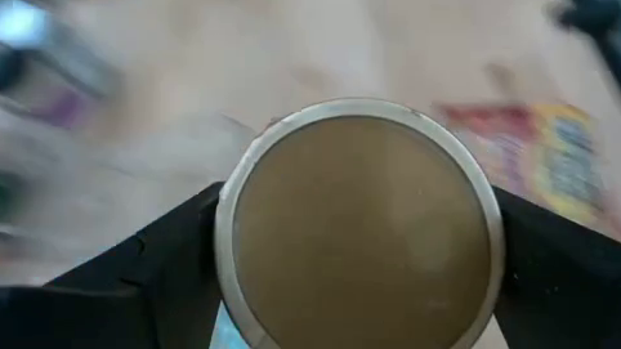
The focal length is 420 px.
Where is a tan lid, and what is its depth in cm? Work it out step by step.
Location: (360, 233)
Edge pixels: (218, 224), (500, 224)
Span in the image = 500 − 218 = 282 px
Physical span ≈ 5.6 cm
Depth = focal length × physical span ÷ span in the image = 420 × 5.6 ÷ 282 = 8.3 cm
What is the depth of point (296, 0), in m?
0.46
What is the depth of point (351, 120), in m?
0.08
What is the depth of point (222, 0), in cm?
48.0
